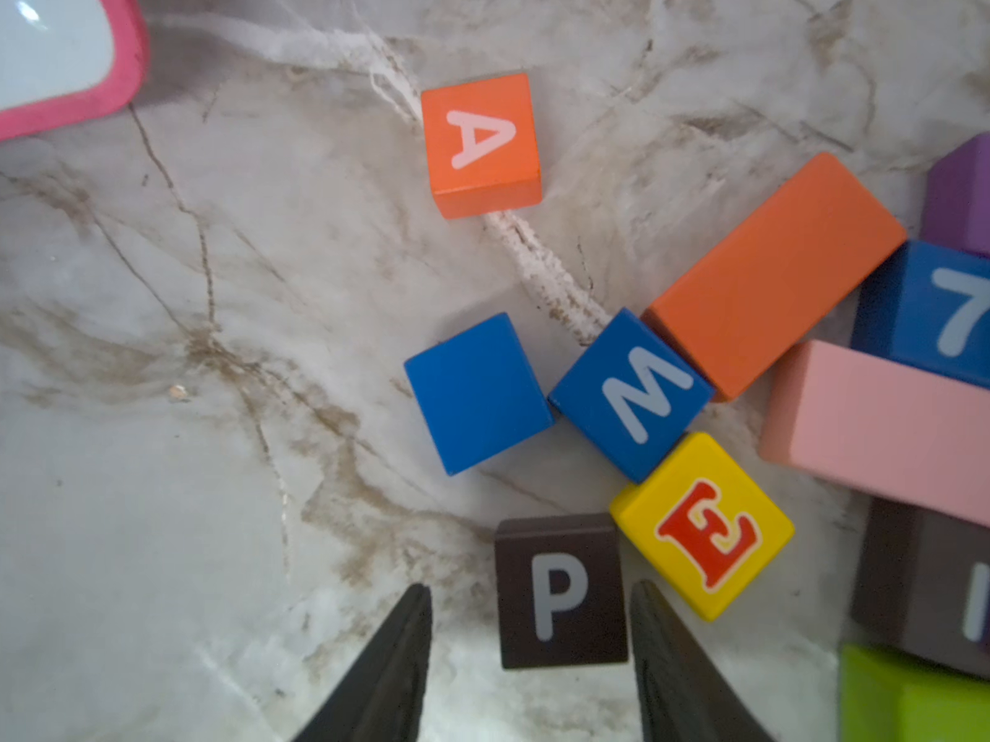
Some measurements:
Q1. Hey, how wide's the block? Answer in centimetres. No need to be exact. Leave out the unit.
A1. 3

